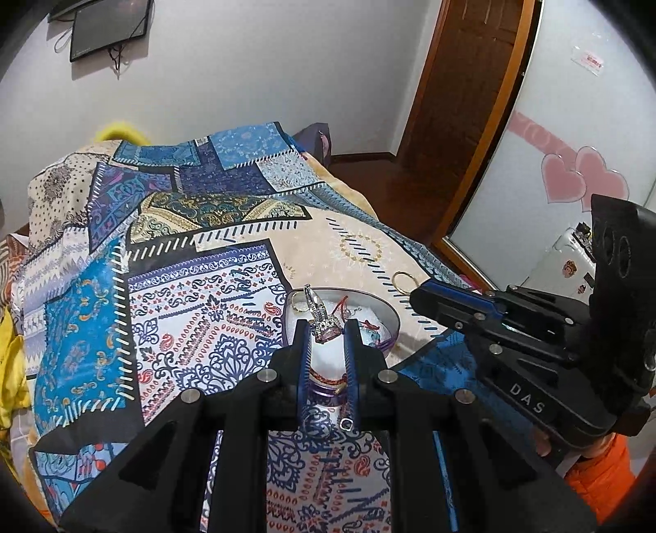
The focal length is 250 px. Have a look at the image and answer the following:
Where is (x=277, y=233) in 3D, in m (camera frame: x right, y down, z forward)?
(-0.061, -0.038, 0.297)

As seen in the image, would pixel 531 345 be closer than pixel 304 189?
Yes

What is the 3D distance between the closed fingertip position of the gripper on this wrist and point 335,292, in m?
0.10

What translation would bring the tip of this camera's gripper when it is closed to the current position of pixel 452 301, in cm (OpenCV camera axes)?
(7.3, -1.3, 0.3)

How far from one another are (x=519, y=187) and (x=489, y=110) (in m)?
0.79

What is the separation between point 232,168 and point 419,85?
179.6cm

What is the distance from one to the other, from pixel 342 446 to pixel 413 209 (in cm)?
167.5

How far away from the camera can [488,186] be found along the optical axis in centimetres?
94.6

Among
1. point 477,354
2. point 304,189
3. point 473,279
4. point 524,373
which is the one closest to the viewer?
point 524,373

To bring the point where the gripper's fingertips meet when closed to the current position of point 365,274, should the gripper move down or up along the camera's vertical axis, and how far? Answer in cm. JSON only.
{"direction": "up", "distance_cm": 2.3}

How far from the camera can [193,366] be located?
17.8 cm

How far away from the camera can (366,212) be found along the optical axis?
54.2cm

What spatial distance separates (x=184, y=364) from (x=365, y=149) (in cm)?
204.8

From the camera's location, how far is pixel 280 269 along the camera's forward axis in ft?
0.88

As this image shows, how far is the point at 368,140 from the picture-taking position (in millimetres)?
1844

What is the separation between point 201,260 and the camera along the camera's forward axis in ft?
0.79

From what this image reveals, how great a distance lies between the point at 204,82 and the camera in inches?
35.26

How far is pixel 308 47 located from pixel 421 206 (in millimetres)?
1301

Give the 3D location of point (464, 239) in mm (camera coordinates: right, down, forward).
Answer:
(690, -128, 1150)

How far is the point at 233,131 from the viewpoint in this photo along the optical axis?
0.62 m

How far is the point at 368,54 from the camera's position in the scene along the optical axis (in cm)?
123.1

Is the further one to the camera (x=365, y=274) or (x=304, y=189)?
(x=304, y=189)

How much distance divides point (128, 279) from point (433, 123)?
202.9 centimetres

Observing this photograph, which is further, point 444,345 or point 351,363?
point 444,345

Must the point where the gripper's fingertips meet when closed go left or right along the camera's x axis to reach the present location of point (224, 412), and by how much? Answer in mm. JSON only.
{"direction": "left", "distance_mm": 31}

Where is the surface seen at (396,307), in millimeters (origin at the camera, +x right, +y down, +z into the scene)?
(69, 44, 250)

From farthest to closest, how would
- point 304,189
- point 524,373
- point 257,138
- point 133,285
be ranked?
1. point 257,138
2. point 304,189
3. point 133,285
4. point 524,373
